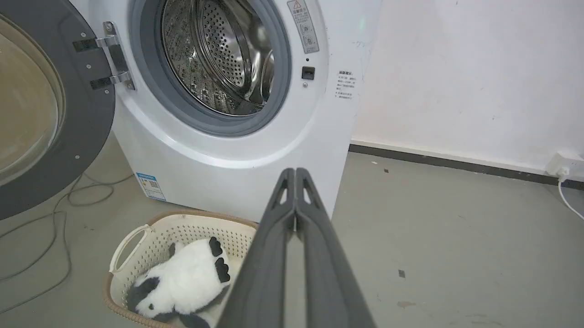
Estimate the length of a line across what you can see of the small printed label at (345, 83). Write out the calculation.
Real size: about 4.6 cm
Edges: (343, 99), (348, 71)
Size in the image = sqrt((348 - 343)^2 + (99 - 71)^2) = 28 px
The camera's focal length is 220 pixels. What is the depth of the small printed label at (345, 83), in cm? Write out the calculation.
Depth = focal length * real size / size in the image = 220 * 4.6 / 28 = 36.1 cm
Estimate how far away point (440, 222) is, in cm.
75.4
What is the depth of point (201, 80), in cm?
79.1
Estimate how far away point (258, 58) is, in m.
0.785
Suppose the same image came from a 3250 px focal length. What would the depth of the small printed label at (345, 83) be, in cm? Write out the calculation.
Depth = focal length * real size / size in the image = 3250 * 4.6 / 28 = 533.9 cm
